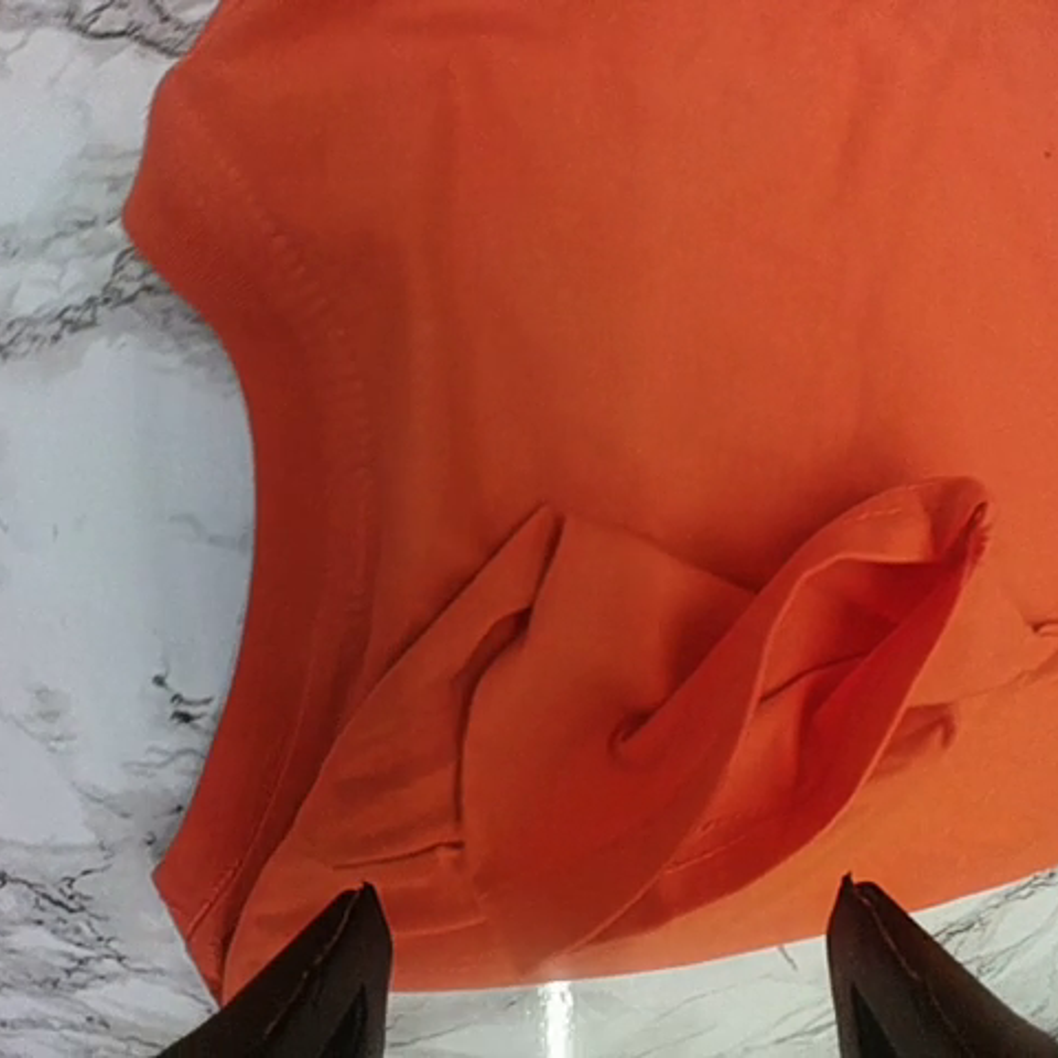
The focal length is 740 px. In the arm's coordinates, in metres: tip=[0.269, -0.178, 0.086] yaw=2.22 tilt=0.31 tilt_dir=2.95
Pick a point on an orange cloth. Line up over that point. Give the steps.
Orange cloth: pixel (772, 395)
Spot straight below the gripper: (540, 731)
Offset right in the picture ≈ 0.057 m
Offset up in the picture ≈ 0.068 m
Picture right, in the arm's axes = (cos(yaw), sin(yaw)) = (cos(2.22), sin(2.22)) = (-0.605, 0.797)
Picture up, in the arm's axes = (-sin(yaw), cos(yaw)) = (-0.797, -0.605)
Move = offset right · picture right + offset up · picture up = 0.057 · (-0.605, 0.797) + 0.068 · (-0.797, -0.605) = (-0.089, 0.004) m
New position = tip + move = (0.269, -0.178) + (-0.089, 0.004) = (0.180, -0.174) m
Distance to move = √((-0.089)² + 0.004²) = 0.089 m
Lined up before the move (within 0.02 m)? 0.089 ≥ 0.02, so no
